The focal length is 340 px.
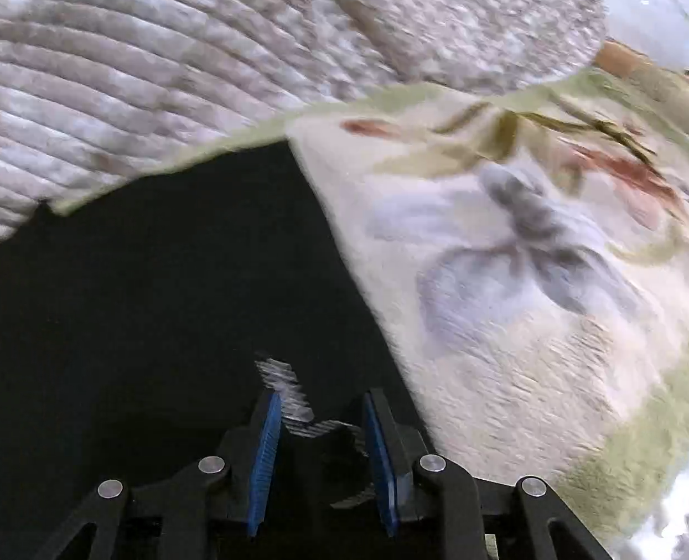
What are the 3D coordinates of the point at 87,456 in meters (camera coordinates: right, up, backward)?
(-0.130, -0.087, -0.118)

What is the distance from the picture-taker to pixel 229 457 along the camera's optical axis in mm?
76

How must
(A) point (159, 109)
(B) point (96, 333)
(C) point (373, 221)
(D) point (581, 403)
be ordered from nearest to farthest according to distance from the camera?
(D) point (581, 403) < (B) point (96, 333) < (C) point (373, 221) < (A) point (159, 109)

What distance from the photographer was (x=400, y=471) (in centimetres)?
7.4

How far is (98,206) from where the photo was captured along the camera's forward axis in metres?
0.262

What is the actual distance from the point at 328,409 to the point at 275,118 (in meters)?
0.327

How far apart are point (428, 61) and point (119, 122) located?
41.8cm

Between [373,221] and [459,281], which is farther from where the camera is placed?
[373,221]

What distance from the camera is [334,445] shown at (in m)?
0.129

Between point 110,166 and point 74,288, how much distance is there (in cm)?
24.3

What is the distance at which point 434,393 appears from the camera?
0.470ft

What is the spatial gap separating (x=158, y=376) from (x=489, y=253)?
0.196 m

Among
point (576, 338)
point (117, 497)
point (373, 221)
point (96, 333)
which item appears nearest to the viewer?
point (117, 497)

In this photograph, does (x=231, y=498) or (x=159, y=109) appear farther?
(x=159, y=109)

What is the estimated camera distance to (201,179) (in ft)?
0.878

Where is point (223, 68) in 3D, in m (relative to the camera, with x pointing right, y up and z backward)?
(-0.142, 0.268, -0.346)

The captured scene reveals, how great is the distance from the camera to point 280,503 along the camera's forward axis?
113 mm

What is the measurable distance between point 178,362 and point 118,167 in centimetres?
34.5

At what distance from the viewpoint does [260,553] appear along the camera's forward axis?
98 mm

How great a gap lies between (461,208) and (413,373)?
128mm

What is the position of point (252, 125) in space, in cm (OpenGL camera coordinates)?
(-10.2, 18.1, -35.8)

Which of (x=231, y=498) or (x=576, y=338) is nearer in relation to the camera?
(x=231, y=498)

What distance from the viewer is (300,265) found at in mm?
199
